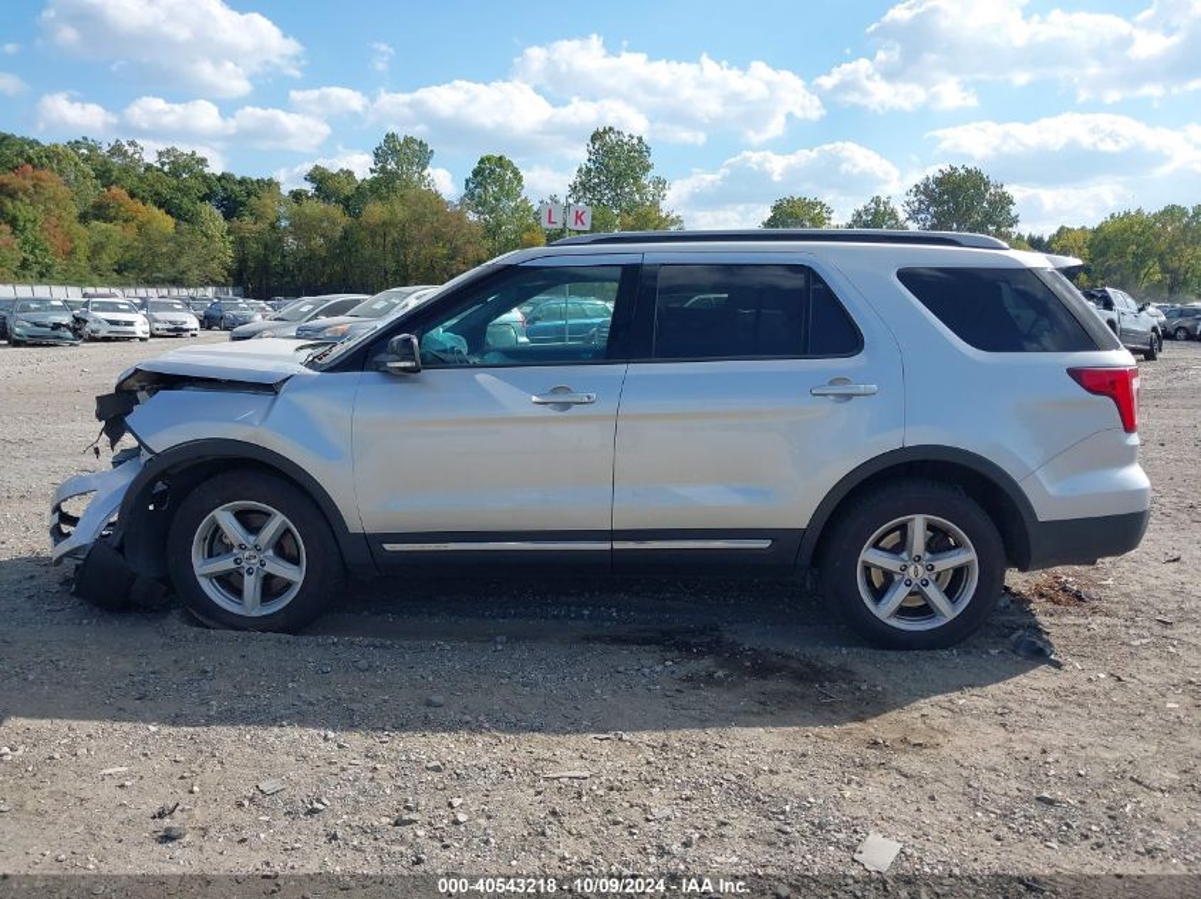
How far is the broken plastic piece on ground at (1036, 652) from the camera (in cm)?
492.2
